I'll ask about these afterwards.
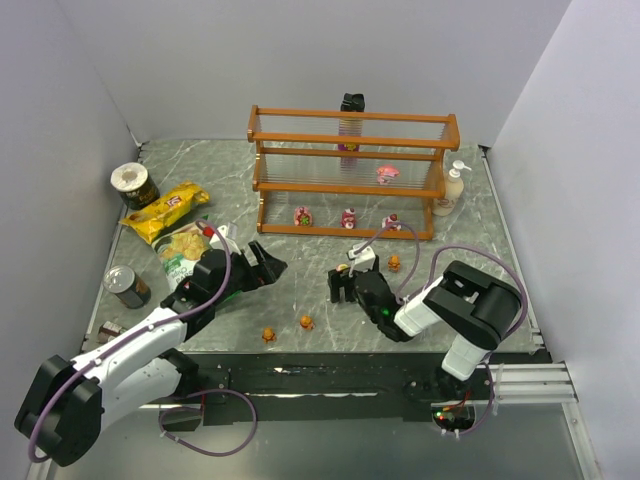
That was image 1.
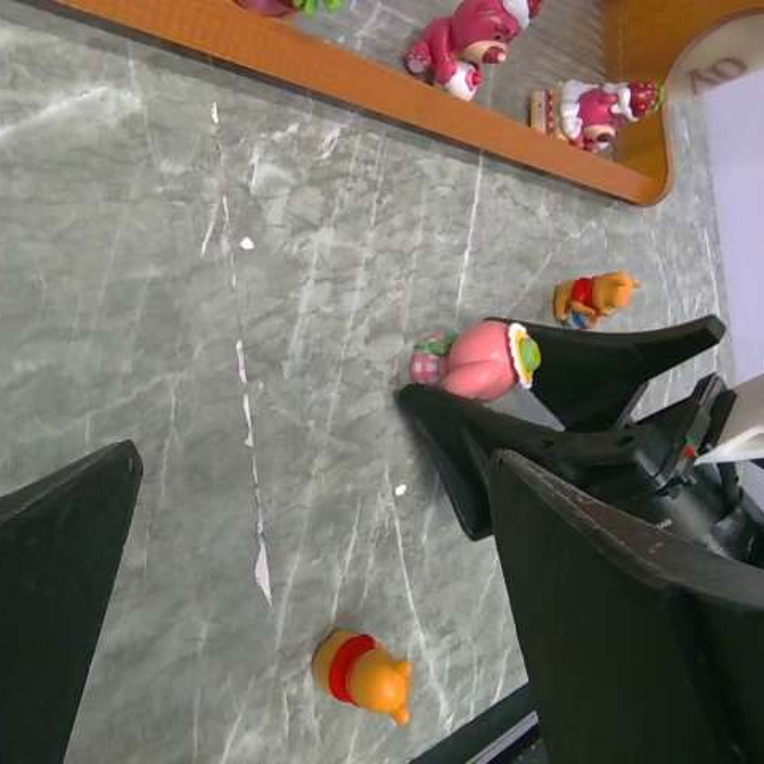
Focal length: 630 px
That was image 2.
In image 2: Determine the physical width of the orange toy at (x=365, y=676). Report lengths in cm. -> 2.6 cm
